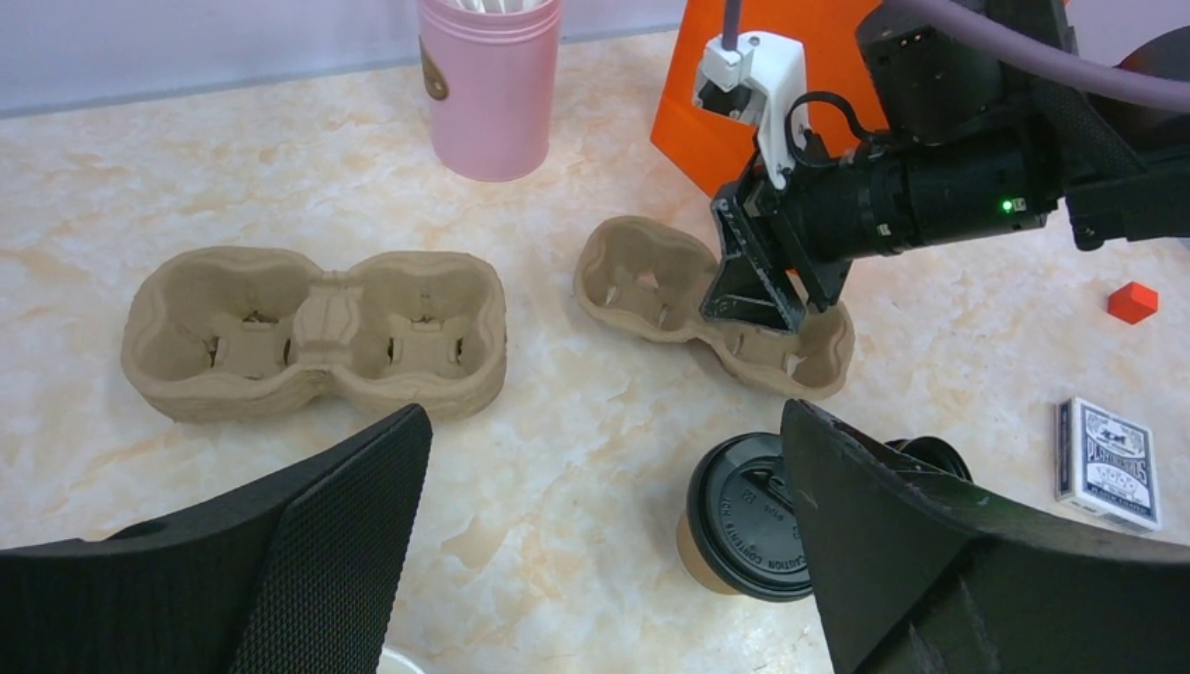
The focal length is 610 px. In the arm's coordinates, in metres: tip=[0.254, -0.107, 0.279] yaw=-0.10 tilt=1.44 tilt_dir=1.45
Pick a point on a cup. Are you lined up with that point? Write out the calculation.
Cup: at (489, 52)
Spot straight below the gripper: (545, 600)
Error right in the image ≈ -0.066 m
Error up in the image ≈ 0.336 m
Image right, in the arm's axes = (cos(yaw), sin(yaw)) = (cos(-0.10), sin(-0.10)) = (0.995, -0.100)
Image up, in the arm's axes = (-sin(yaw), cos(yaw)) = (0.100, 0.995)
Move = error right × image right + error up × image up = -0.066 × (0.995, -0.100) + 0.336 × (0.100, 0.995) = (-0.032, 0.341) m
New position = tip + move = (0.254, -0.107) + (-0.032, 0.341) = (0.222, 0.234) m
Length of the move = √((-0.032)² + 0.341²) = 0.342 m
Lined up (within 0.02 m)? 0.342 ≥ 0.02, so no
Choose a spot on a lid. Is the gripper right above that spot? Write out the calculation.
Lid: at (745, 532)
Spot straight below the gripper: (545, 600)
Error right in the image ≈ 0.097 m
Error up in the image ≈ 0.019 m
Image right, in the arm's axes = (cos(yaw), sin(yaw)) = (cos(-0.10), sin(-0.10)) = (0.995, -0.100)
Image up, in the arm's axes = (-sin(yaw), cos(yaw)) = (0.100, 0.995)
Move = error right × image right + error up × image up = 0.097 × (0.995, -0.100) + 0.019 × (0.100, 0.995) = (0.098, 0.009) m
New position = tip + move = (0.254, -0.107) + (0.098, 0.009) = (0.352, -0.098) m
Length of the move = √(0.098² + 0.009²) = 0.098 m
Lined up (within 0.02 m)? 0.098 ≥ 0.02, so no
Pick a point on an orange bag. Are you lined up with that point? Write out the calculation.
Orange bag: at (705, 141)
Spot straight below the gripper: (545, 600)
Error right in the image ≈ 0.118 m
Error up in the image ≈ 0.372 m
Image right, in the arm's axes = (cos(yaw), sin(yaw)) = (cos(-0.10), sin(-0.10)) = (0.995, -0.100)
Image up, in the arm's axes = (-sin(yaw), cos(yaw)) = (0.100, 0.995)
Move = error right × image right + error up × image up = 0.118 × (0.995, -0.100) + 0.372 × (0.100, 0.995) = (0.155, 0.358) m
New position = tip + move = (0.254, -0.107) + (0.155, 0.358) = (0.409, 0.251) m
Length of the move = √(0.155² + 0.358²) = 0.390 m
Lined up (within 0.02 m)? 0.390 ≥ 0.02, so no
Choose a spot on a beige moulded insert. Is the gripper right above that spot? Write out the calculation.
Beige moulded insert: at (261, 333)
Spot straight below the gripper: (545, 600)
Error right in the image ≈ -0.197 m
Error up in the image ≈ 0.151 m
Image right, in the arm's axes = (cos(yaw), sin(yaw)) = (cos(-0.10), sin(-0.10)) = (0.995, -0.100)
Image up, in the arm's axes = (-sin(yaw), cos(yaw)) = (0.100, 0.995)
Move = error right × image right + error up × image up = -0.197 × (0.995, -0.100) + 0.151 × (0.100, 0.995) = (-0.181, 0.170) m
New position = tip + move = (0.254, -0.107) + (-0.181, 0.170) = (0.073, 0.063) m
Length of the move = √((-0.181)² + 0.170²) = 0.248 m
Lined up (within 0.02 m)? 0.248 ≥ 0.02, so no
